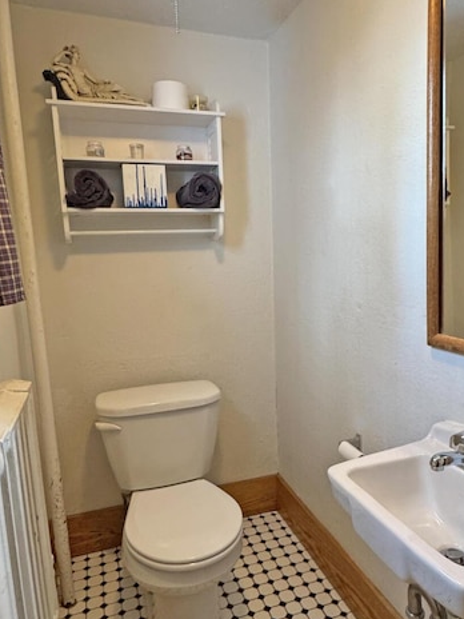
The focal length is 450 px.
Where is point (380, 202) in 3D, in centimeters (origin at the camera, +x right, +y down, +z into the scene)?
(45, -32, 134)

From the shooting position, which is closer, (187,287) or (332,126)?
(332,126)

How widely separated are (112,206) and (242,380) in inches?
38.1

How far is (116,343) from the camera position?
1999mm

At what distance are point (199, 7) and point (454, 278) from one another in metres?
1.43

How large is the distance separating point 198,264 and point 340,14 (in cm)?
108

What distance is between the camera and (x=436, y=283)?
3.70ft

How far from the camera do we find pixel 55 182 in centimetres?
186

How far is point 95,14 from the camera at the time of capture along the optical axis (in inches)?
72.5

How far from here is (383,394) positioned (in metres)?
1.38

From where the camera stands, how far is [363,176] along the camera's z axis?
4.65 feet

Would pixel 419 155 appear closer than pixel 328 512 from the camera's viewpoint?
Yes

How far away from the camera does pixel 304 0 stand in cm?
170

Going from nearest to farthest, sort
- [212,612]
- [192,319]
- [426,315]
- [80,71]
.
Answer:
[426,315] → [212,612] → [80,71] → [192,319]

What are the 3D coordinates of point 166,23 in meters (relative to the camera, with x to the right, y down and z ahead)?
(-0.26, -1.16, 1.90)

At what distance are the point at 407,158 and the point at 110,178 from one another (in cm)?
119

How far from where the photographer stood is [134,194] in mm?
1825

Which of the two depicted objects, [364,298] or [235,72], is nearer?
[364,298]

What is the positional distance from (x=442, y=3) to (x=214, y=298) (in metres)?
1.36

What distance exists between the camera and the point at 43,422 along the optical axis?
1.68 metres

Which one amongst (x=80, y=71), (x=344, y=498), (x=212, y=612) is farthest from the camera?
(x=80, y=71)

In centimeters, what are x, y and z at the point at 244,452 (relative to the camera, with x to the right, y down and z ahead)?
(7, 71, 221)

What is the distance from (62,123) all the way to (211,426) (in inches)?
52.8
